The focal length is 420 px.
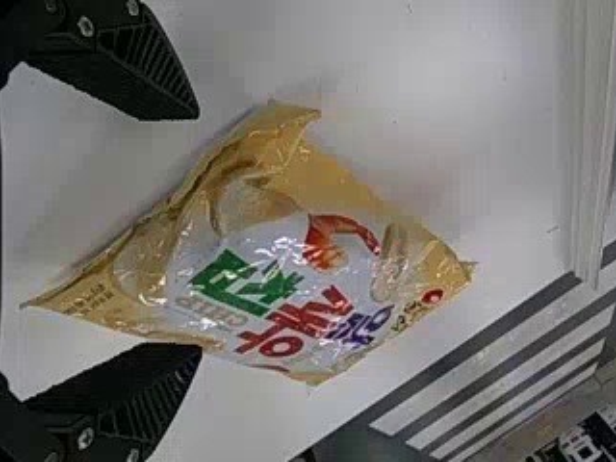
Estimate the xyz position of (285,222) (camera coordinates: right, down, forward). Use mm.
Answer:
(-10, -4, 212)

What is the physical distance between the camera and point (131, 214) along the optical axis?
0.821 feet

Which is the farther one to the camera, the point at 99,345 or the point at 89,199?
the point at 99,345

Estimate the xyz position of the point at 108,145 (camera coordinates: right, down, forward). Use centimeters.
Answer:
(-9.9, -4.3, 21.9)

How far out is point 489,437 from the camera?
5.114 metres

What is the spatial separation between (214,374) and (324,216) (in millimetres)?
229

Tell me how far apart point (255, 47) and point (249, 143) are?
49mm

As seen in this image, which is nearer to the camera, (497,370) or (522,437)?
(497,370)

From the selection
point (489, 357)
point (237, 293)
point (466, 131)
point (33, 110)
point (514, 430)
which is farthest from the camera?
point (514, 430)

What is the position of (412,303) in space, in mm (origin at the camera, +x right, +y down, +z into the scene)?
(77, 53, 299)

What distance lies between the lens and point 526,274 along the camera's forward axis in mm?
506

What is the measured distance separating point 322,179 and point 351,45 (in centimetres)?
7.7

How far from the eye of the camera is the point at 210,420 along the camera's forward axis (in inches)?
17.46

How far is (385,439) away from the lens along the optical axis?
3.368m

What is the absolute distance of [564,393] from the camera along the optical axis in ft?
17.169

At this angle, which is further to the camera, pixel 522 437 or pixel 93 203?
pixel 522 437

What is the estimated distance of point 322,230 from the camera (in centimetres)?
22.5

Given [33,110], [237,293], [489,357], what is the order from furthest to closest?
[489,357] > [237,293] > [33,110]

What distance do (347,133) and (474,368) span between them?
3257mm

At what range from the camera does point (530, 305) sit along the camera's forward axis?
264.3 cm

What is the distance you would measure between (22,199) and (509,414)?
5517 mm

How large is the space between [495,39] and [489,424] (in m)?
5.304

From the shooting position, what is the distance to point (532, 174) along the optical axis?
0.372 m
